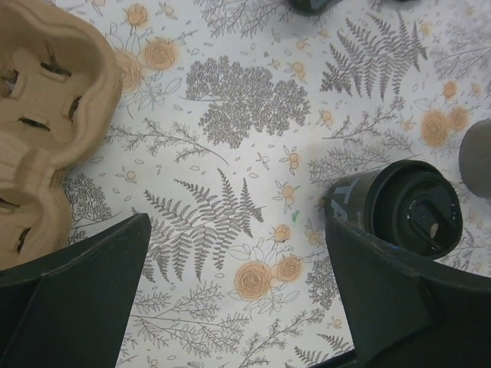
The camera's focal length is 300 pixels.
Which is closer to the end-of-arm tool, the black coffee cup at [404, 203] or the brown pulp cup carrier?
1) the black coffee cup
2) the brown pulp cup carrier
Answer: 1
